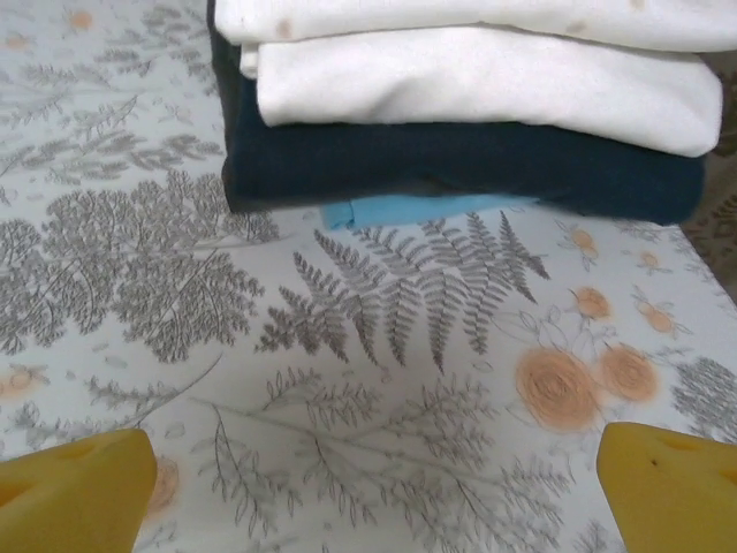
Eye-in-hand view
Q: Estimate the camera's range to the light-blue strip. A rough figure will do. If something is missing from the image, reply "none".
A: Approx. 24 centimeters.
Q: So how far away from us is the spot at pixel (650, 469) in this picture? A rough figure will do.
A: Approx. 8 centimeters.
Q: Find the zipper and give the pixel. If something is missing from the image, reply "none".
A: none
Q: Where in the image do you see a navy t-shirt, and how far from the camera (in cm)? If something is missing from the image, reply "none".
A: (461, 161), 20 centimeters
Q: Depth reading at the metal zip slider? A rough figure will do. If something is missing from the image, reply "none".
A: none
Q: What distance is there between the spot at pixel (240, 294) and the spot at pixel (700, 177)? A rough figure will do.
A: Approx. 24 centimeters.
